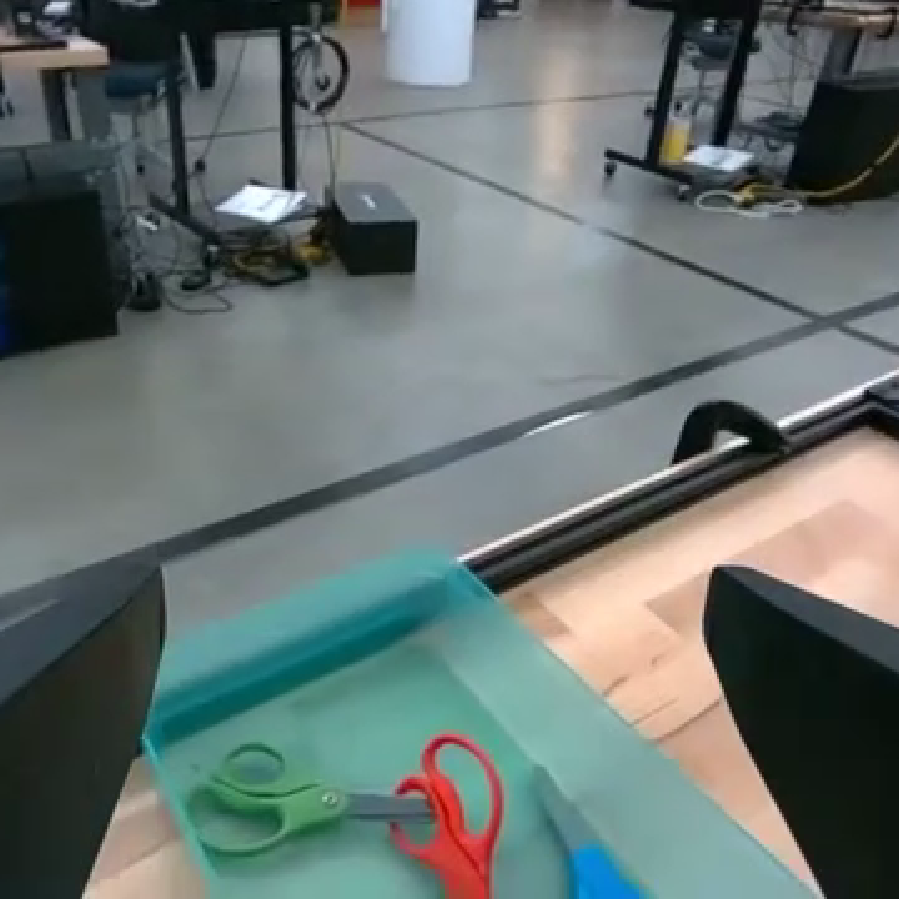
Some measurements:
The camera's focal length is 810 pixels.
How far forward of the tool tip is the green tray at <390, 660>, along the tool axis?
29.7 cm along the approach axis.
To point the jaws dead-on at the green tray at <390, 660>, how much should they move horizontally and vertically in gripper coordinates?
Go 0.2 cm right and 21.0 cm down.
